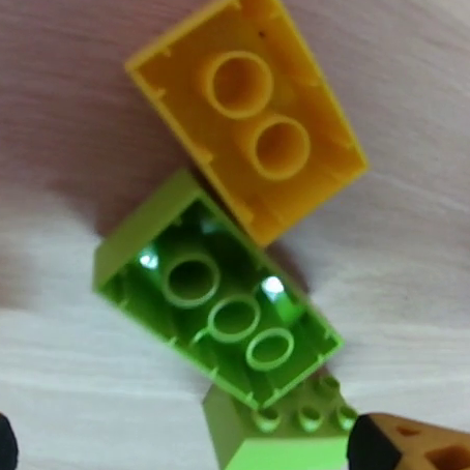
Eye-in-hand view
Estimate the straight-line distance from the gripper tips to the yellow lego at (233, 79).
79 mm.
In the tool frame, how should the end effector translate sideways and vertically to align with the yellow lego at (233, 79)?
9 mm right; 72 mm up.
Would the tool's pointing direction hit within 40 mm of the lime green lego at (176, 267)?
Yes.
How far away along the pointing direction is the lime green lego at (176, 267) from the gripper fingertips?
27 mm.
